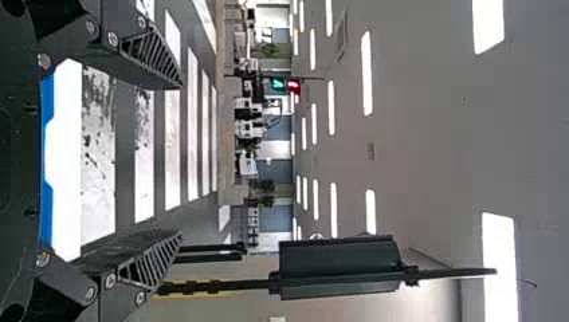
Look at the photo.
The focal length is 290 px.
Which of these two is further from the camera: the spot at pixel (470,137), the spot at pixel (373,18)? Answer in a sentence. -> The spot at pixel (373,18) is farther.
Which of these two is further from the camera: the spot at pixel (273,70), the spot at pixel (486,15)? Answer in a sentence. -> The spot at pixel (273,70) is farther.
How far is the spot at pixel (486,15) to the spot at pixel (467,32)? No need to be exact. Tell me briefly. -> Just about 0.2 m.
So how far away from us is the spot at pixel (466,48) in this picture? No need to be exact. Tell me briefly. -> About 2.2 m from the camera.
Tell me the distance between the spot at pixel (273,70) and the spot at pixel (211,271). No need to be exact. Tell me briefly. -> approx 7.9 m
